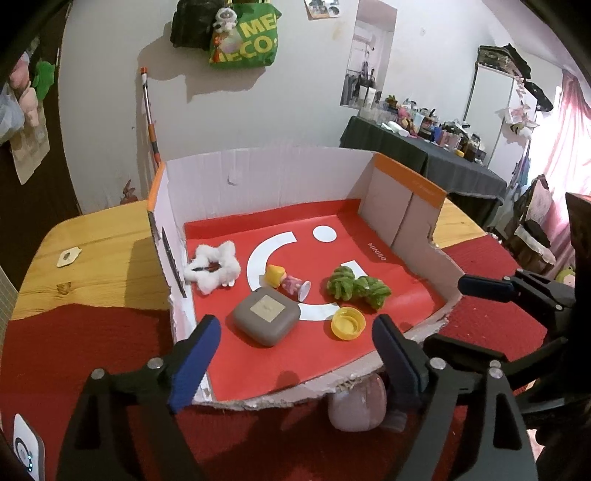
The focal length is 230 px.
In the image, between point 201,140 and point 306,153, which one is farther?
point 201,140

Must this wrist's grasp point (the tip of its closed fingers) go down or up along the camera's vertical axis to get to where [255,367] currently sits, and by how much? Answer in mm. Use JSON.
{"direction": "down", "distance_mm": 52}

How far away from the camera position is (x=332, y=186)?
30.2 cm

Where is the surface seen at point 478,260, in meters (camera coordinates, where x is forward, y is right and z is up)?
(0.318, 0.337, -0.007)

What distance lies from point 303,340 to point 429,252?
18.0 centimetres

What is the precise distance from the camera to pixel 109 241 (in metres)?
0.252

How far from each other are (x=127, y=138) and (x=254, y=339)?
134.7 cm

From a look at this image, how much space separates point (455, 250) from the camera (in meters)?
0.331

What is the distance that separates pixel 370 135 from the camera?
1.086m

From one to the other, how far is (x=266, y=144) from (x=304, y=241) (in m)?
1.142

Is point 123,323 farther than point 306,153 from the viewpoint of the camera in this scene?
No

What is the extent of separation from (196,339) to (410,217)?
273 mm

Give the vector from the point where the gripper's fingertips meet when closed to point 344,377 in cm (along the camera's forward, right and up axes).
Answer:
(0.6, 3.3, -4.7)

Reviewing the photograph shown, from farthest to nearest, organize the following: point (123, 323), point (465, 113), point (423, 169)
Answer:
point (465, 113)
point (423, 169)
point (123, 323)

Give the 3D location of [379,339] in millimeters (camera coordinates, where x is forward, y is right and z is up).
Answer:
(99, 40, -39)

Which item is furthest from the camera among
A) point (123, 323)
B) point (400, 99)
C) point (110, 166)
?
point (400, 99)

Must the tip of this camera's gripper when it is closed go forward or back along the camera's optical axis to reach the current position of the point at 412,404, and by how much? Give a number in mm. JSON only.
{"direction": "back", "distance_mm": 72}

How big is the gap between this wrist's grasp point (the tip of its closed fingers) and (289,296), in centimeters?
9.1

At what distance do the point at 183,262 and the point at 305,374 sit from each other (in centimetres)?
16.9

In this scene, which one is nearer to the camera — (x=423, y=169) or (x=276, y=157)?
(x=276, y=157)

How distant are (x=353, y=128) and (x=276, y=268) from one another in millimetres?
1323

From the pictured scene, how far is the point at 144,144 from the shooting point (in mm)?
941

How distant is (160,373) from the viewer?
0.062 metres

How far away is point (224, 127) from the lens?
1058 millimetres

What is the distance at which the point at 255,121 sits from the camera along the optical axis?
1.094 m

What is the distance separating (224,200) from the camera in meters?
0.262

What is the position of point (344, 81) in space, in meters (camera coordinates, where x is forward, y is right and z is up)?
(1.042, 0.288, 1.046)
